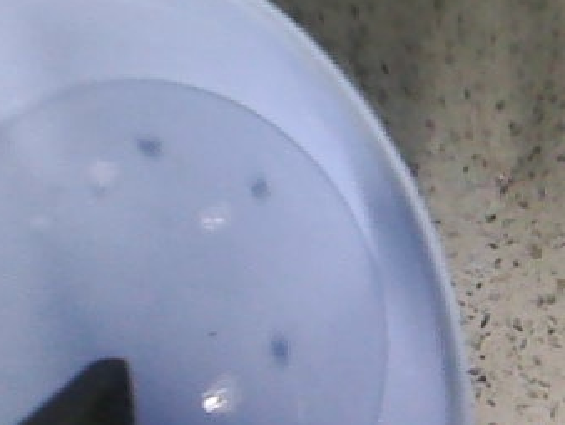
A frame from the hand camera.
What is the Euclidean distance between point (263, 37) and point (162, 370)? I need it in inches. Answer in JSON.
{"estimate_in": 3.3}
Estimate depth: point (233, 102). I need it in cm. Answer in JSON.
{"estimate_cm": 17.2}
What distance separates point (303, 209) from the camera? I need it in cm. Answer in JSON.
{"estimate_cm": 17.3}
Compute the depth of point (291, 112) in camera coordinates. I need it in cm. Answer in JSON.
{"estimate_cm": 15.7}
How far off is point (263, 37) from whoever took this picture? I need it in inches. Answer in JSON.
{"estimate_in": 5.4}
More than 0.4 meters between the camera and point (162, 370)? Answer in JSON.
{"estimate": false}
